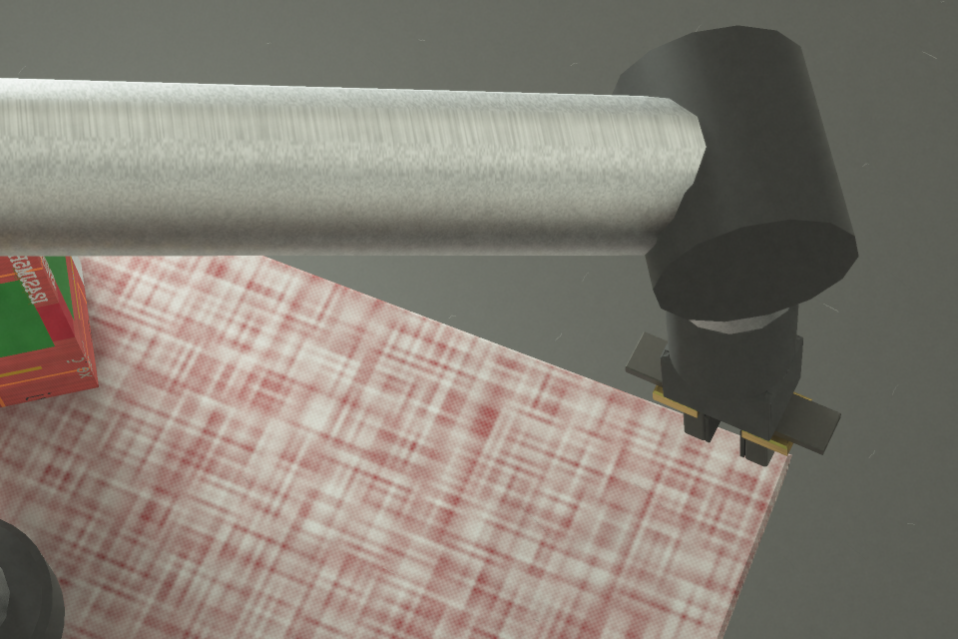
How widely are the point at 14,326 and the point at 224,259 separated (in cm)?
14.0

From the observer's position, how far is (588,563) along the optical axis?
3.117 feet

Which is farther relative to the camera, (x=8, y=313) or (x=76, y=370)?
(x=76, y=370)

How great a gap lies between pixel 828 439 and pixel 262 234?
31.7 centimetres

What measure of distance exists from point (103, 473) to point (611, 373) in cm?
85.7

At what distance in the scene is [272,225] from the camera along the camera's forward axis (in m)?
0.601

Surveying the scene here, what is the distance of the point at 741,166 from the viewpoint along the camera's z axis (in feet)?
2.084

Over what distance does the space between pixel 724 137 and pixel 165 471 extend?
17.02 inches

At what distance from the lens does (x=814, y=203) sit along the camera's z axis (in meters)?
0.634

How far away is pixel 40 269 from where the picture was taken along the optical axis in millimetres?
881

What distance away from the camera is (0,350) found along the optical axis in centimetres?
94.0

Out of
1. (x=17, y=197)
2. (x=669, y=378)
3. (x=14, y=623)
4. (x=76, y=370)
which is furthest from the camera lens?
(x=76, y=370)

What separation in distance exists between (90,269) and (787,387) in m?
0.400

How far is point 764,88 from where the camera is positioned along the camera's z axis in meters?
0.650

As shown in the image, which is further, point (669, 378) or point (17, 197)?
point (669, 378)

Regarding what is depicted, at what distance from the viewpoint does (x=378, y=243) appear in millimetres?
618

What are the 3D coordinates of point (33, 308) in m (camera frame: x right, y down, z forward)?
(-0.207, -0.005, 0.910)

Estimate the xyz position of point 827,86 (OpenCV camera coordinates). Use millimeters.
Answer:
(339, -226, 1906)

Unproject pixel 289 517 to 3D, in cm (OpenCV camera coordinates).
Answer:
(-9.3, 9.7, 96.4)

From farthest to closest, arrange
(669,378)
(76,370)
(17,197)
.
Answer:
(76,370) > (669,378) > (17,197)

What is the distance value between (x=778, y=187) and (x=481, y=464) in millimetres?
374

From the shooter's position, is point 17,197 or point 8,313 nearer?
point 17,197

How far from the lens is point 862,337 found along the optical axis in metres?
1.786
